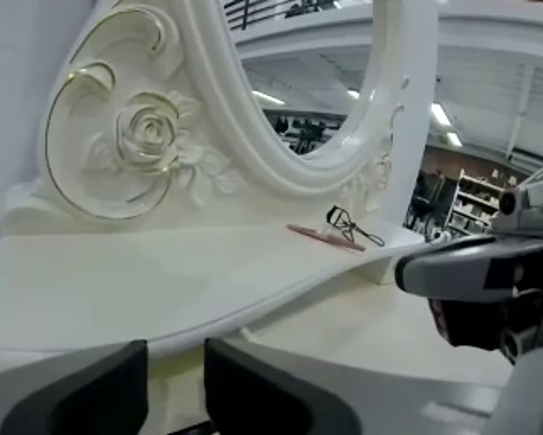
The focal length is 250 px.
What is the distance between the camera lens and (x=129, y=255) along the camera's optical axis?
17.7cm

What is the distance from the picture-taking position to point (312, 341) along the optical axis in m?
0.292

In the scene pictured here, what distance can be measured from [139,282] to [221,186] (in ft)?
0.507

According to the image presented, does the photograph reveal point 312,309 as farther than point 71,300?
Yes

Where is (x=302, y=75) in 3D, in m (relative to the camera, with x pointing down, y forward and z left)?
(-2.504, 4.380, -0.669)

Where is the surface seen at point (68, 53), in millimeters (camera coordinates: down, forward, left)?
(-141, 141, 154)

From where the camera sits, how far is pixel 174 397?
151 mm

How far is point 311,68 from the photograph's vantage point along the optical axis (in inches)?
167.48

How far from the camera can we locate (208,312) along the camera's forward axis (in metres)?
0.147

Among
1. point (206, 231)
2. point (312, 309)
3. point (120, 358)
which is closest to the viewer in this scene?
point (120, 358)

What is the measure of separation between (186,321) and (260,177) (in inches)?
8.24

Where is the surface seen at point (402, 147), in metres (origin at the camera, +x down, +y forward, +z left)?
(-0.179, 0.682, -0.352)

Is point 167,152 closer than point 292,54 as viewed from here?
Yes

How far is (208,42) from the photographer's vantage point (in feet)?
0.636

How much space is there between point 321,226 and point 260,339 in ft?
0.693

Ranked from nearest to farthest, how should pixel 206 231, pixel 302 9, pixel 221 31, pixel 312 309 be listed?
1. pixel 221 31
2. pixel 206 231
3. pixel 312 309
4. pixel 302 9

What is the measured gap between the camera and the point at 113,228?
197mm

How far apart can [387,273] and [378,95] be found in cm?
34.6

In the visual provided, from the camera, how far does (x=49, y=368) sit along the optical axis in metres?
0.053

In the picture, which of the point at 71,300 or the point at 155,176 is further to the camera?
the point at 155,176

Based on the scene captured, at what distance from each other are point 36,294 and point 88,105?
0.143 metres

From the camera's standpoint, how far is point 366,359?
0.946ft

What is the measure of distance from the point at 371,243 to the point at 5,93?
483 millimetres
